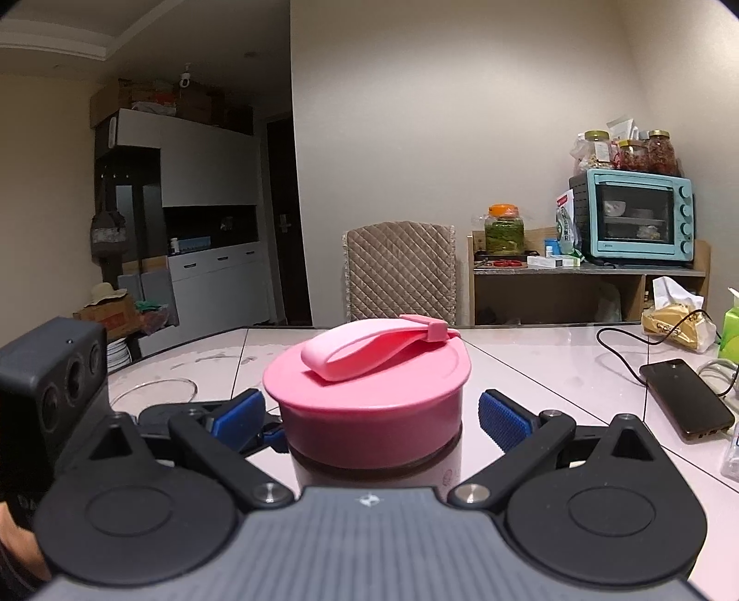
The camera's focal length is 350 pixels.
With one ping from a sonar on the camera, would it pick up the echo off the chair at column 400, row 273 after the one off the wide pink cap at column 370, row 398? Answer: Yes
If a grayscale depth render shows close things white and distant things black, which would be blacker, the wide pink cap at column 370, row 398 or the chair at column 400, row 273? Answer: The chair
